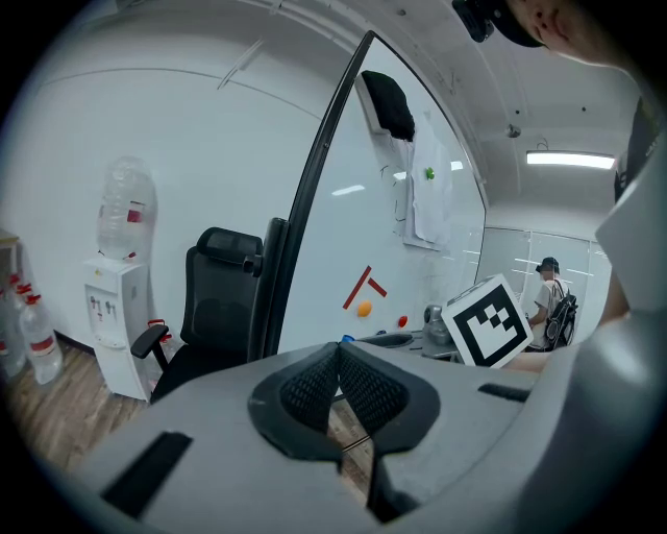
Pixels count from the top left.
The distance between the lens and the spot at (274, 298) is 17.9 cm.
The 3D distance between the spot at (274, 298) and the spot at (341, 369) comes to 11.6 cm.
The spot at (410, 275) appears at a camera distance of 33.3 cm.
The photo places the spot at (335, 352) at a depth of 9.7 cm.
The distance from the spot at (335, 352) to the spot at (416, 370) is 5.2 cm.
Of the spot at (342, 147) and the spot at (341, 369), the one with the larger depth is the spot at (342, 147).
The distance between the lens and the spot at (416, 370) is 6.4 cm.
